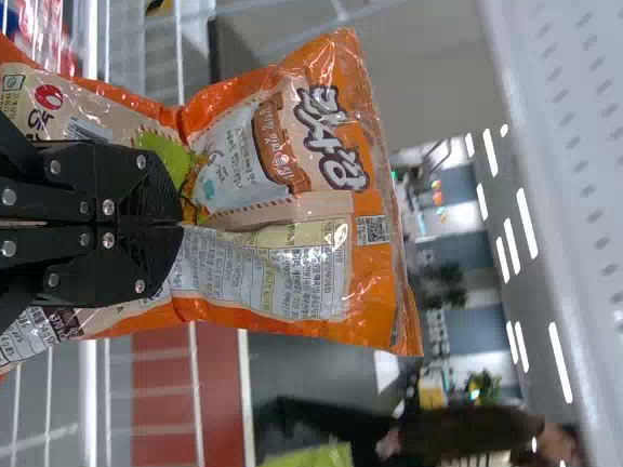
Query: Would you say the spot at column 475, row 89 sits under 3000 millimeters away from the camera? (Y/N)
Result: Y
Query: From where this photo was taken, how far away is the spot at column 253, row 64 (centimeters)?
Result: Estimated at 131.8 centimeters.
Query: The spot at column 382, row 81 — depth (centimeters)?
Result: Close to 162.3 centimeters.
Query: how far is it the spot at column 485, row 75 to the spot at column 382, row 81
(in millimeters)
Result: Approximately 413 millimeters.
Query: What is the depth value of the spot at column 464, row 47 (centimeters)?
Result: I'd estimate 146.2 centimeters.
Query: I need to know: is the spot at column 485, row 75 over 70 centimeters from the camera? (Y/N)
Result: Y
